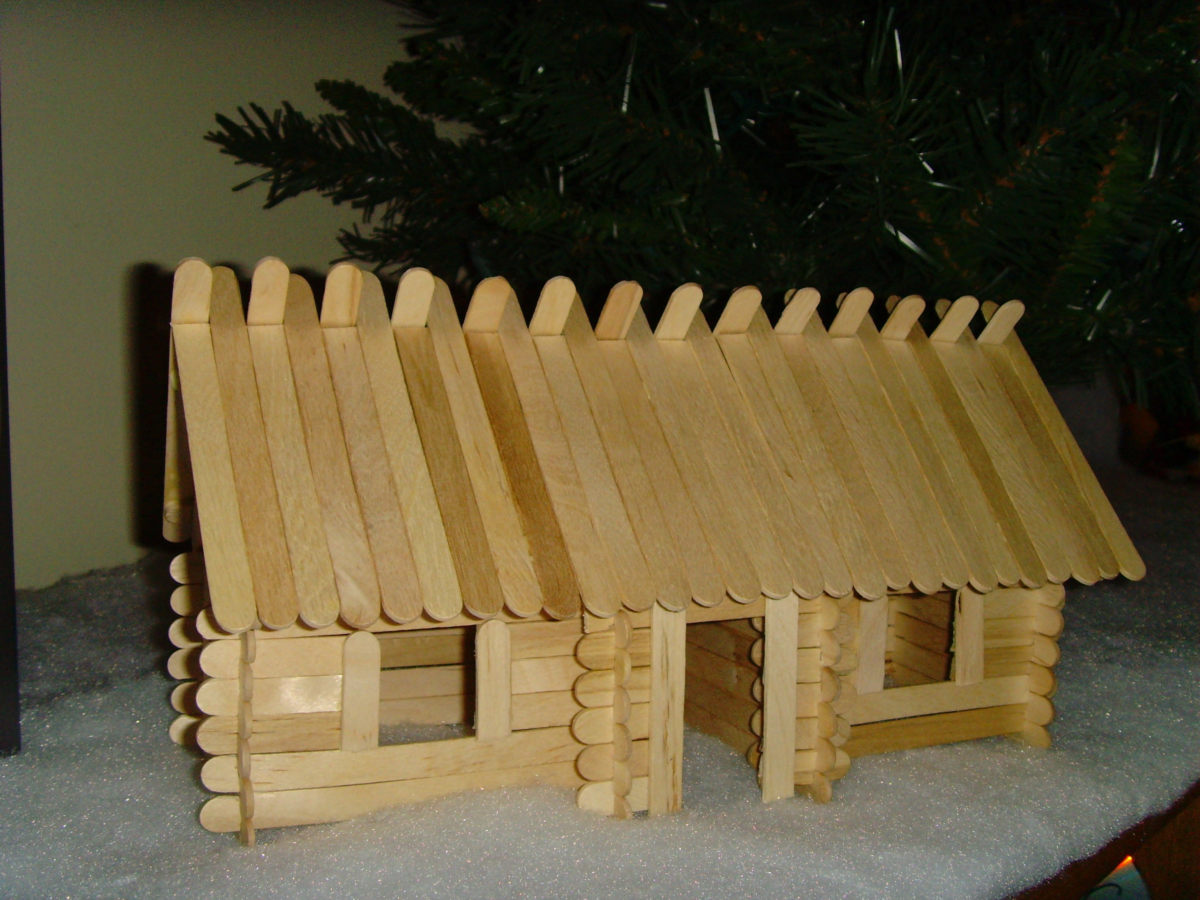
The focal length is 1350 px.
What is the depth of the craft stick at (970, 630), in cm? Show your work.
Edges: (967, 586), (964, 685)
Real size ≈ 3.0 cm
Size in pixels = √((967 − 964)² + (685 − 586)²) = 99 px
Depth = focal length × real size ÷ size in pixels = 1350 × 3.0 ÷ 99 = 40.9 cm
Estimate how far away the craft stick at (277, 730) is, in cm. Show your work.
Edges: (195, 736), (340, 730)
Real size ≈ 3.6 cm
Size in pixels = √((340 − 195)² + (736 − 730)²) = 145 px
Depth = focal length × real size ÷ size in pixels = 1350 × 3.6 ÷ 145 = 33.5 cm
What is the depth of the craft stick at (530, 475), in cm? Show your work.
Edges: (483, 333), (566, 618)
Real size ≈ 7.8 cm
Size in pixels = √((566 − 483)² + (618 − 333)²) = 297 px
Depth = focal length × real size ÷ size in pixels = 1350 × 7.8 ÷ 297 = 35.5 cm
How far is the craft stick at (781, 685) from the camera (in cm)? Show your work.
Edges: (781, 597), (776, 799)
Real size ≈ 5.4 cm
Size in pixels = √((781 − 776)² + (799 − 597)²) = 202 px
Depth = focal length × real size ÷ size in pixels = 1350 × 5.4 ÷ 202 = 36.1 cm
